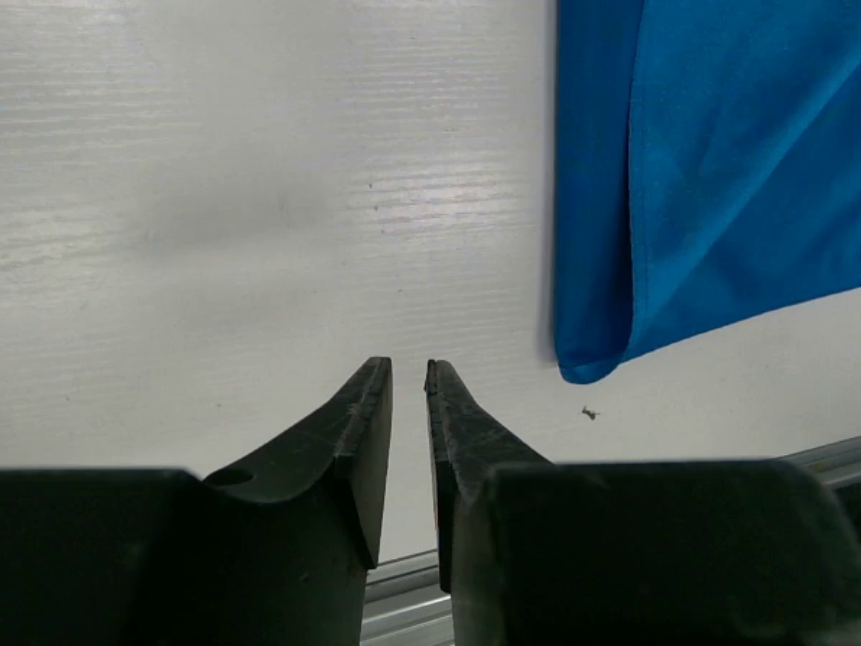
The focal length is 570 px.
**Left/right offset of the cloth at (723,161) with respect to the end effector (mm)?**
128 mm to the right

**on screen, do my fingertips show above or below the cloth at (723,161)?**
below

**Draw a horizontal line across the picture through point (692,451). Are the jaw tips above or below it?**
above

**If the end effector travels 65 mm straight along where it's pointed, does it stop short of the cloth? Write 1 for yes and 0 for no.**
1

